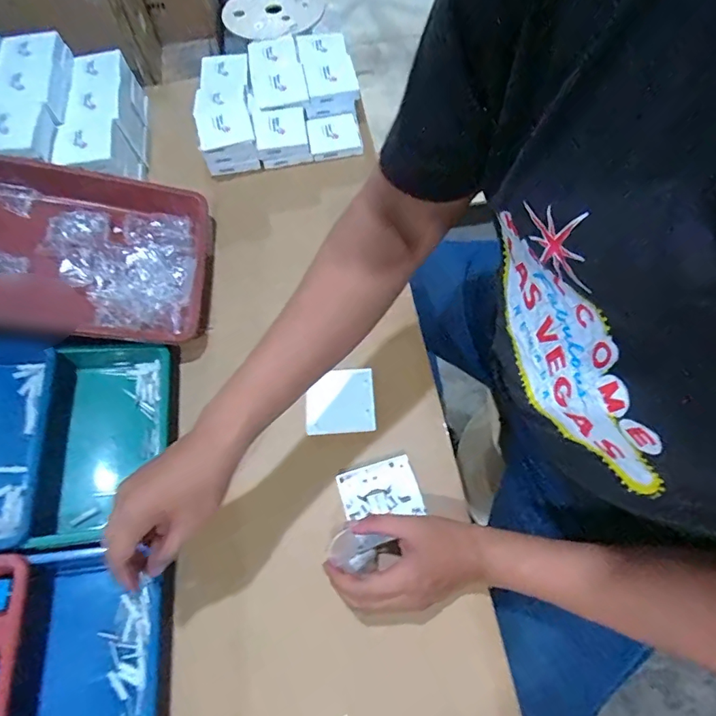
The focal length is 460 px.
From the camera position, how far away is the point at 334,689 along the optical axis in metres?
0.522

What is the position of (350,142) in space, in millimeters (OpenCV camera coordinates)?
(-14, -374, 801)

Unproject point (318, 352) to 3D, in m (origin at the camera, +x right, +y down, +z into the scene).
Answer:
(-0.037, -0.005, 0.433)

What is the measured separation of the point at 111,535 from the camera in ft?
1.257

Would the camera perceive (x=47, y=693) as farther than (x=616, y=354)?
Yes

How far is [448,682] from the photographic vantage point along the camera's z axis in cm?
52.1

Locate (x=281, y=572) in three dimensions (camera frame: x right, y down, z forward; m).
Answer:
(-0.094, 0.264, 0.567)

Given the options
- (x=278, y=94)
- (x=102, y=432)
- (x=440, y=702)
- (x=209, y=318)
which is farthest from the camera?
(x=278, y=94)

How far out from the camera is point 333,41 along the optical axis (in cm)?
85.0

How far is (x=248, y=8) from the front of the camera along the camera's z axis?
5.274 ft

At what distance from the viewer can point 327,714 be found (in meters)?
0.503

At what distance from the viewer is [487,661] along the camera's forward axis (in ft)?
1.729

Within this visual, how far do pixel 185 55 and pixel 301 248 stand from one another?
1849 mm

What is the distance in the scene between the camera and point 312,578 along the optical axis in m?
0.579

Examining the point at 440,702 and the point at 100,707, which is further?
the point at 440,702

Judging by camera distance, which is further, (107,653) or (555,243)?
(107,653)

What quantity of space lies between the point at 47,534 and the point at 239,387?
28.9 cm

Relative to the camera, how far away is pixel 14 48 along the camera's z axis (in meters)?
0.686

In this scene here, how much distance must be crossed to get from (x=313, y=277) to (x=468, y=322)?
0.319 metres

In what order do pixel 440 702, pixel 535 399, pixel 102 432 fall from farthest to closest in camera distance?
1. pixel 102 432
2. pixel 440 702
3. pixel 535 399

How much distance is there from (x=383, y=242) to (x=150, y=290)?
0.395 metres

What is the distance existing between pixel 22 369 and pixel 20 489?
0.153m

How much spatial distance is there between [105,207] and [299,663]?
0.668 metres
